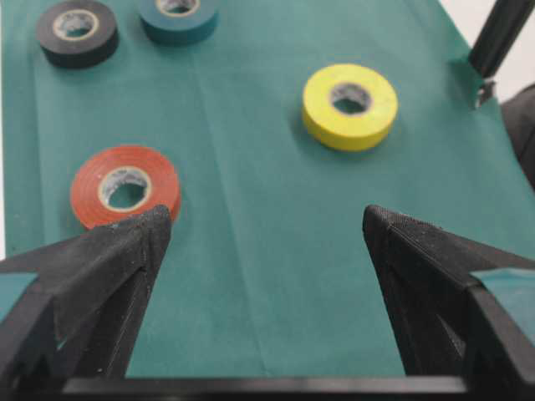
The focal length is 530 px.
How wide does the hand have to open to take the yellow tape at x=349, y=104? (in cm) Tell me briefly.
About 7.5 cm, judging by the image.
